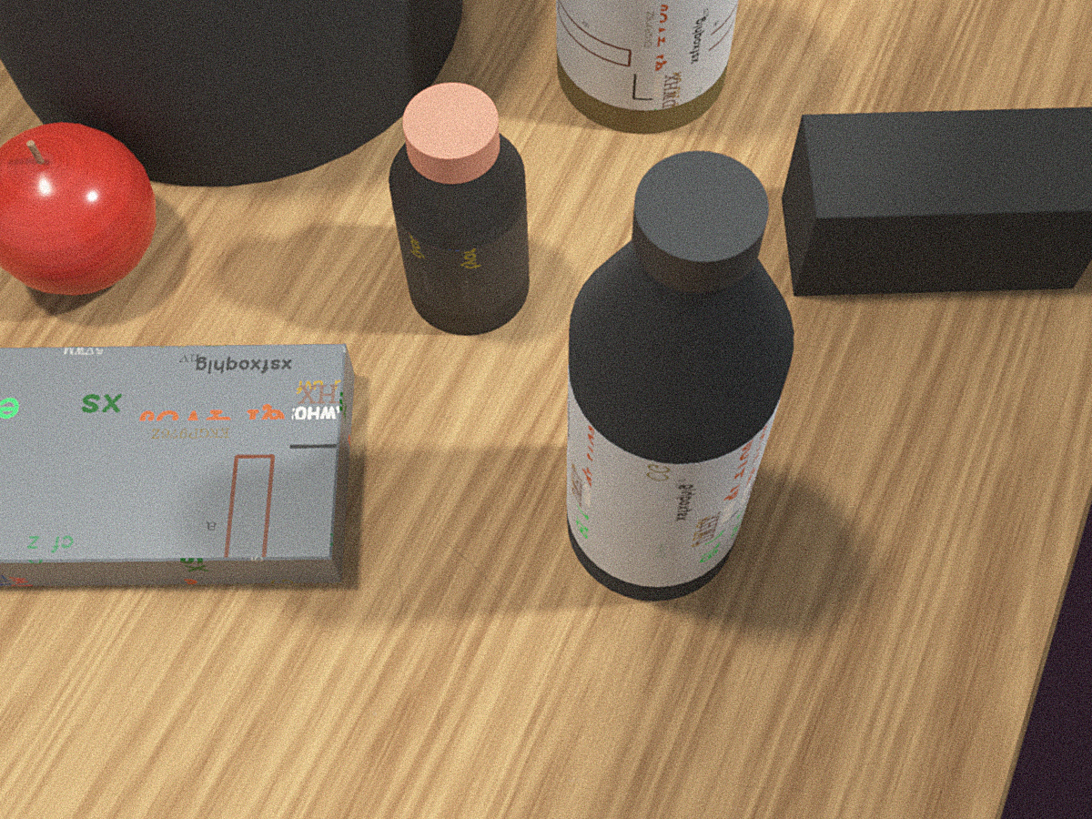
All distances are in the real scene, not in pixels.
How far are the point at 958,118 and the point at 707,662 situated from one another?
21.1 cm

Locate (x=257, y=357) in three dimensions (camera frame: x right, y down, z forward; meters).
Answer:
(-0.101, -0.018, 0.474)

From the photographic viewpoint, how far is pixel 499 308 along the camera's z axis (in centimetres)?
49.3

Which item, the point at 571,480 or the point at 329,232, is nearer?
the point at 571,480

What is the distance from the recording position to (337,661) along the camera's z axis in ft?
1.475

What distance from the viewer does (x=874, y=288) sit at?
0.506 metres

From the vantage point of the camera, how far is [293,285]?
51.5cm

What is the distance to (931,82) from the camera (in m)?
0.556

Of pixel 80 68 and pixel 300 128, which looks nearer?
pixel 80 68

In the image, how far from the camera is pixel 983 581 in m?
0.460

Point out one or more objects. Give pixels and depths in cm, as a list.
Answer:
- bottle (460,212): 44.0 cm

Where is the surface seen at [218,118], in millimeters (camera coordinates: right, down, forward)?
(-120, -106, 498)

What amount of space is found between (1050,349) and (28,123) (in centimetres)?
40.9

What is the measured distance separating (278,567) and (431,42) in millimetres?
221

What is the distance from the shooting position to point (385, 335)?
1.656ft

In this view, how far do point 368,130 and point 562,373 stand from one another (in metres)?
0.131

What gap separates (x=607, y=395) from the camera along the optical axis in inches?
13.50

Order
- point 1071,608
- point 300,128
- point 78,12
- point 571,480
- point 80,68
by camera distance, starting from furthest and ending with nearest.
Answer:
point 1071,608 > point 300,128 > point 80,68 > point 78,12 > point 571,480
